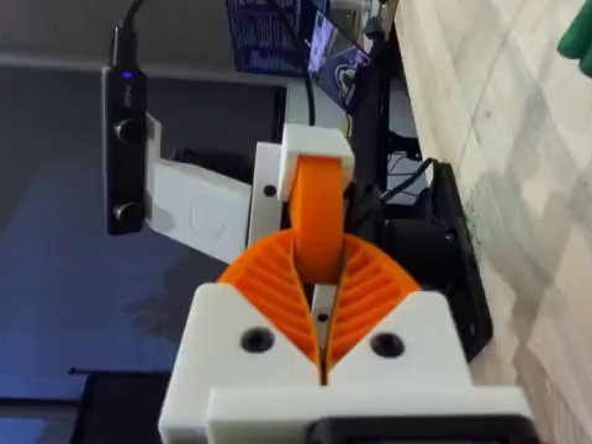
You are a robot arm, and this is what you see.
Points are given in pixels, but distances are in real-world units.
Input: What distance separates the point at (571, 27) from the point at (250, 58)?
Output: 1.81 metres.
Input: I want to know how far the point at (59, 326) is from the camera.
Output: 2.29 metres.
Input: How far is the point at (563, 337) from where the picture was taken?
Output: 0.27 metres.
Input: Compare the depth of the point at (571, 27) and the point at (250, 58). Which is farther?
Output: The point at (250, 58).
Input: Distance of the point at (52, 254) relative to the point at (167, 284)?
Output: 0.65 metres.
